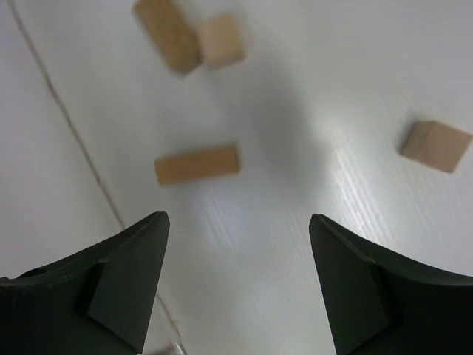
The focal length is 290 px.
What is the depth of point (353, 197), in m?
0.246
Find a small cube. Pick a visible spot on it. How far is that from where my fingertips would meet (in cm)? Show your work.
Where the fingertips would meet: pixel (236, 223), depth ≈ 14.9 cm
Small cube: pixel (436, 144), depth ≈ 21.2 cm
Forward = object depth − fingertip depth = 21.2 − 14.9 = 6.3 cm
Right of the fingertips ≈ 14.6 cm
Down from the fingertips ≈ -4.8 cm
Distance = √(forward² + right² + down²) = √(6.3² + 14.6² + (-4.8)²) = 16.6 cm
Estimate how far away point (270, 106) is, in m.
0.246
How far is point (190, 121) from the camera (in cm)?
26.0
